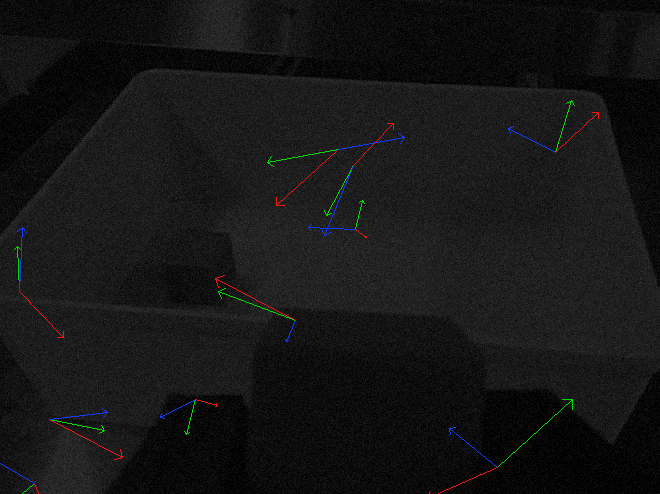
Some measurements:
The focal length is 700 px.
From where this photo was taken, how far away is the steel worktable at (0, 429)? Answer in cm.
38.8 cm
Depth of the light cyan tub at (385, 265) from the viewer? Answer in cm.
48.2 cm
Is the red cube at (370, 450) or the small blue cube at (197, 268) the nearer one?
The red cube
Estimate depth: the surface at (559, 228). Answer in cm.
50.9 cm
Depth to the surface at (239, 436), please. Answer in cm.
9.8 cm
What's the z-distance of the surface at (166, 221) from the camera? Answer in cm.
52.8 cm
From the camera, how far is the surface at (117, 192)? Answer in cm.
46.6 cm
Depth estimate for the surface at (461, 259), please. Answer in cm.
48.4 cm
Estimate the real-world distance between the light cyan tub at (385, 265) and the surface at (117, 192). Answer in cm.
18.3 cm
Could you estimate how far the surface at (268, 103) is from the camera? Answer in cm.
49.9 cm
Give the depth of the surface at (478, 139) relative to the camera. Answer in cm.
49.0 cm
